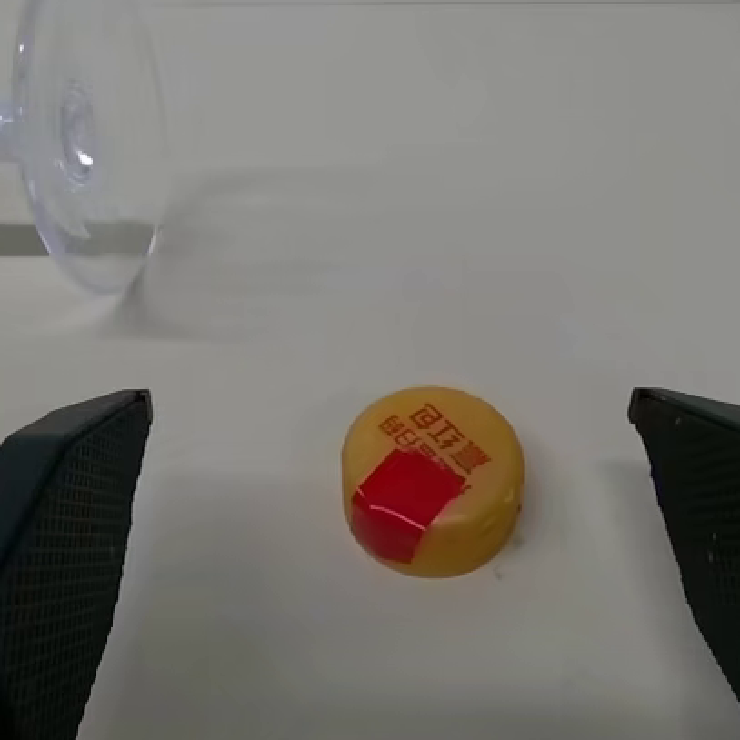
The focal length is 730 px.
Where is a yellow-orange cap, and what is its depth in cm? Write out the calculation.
Pixel: (435, 477)
Edges: (433, 388), (433, 575)
Size in pixels = 575 - 388 = 187 px
Real size ≈ 2.9 cm
Depth = focal length * real size / size in pixels = 730 * 2.9 / 187 = 11.3 cm
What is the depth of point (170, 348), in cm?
15.5
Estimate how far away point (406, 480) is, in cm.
10.6
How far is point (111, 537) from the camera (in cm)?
8.7
